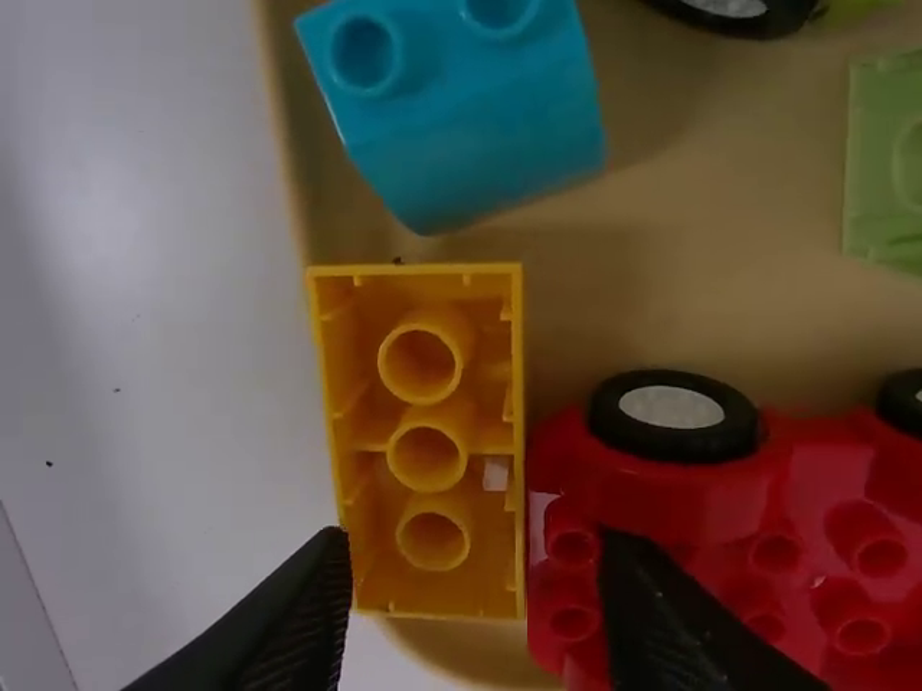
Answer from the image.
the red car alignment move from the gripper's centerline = 3.8 centimetres to the right, 2.0 centimetres up.
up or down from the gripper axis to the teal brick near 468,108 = Up.
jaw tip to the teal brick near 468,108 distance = 6.9 centimetres.
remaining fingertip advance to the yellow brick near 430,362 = 0.9 centimetres.
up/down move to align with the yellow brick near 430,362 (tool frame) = 3.2 centimetres up.
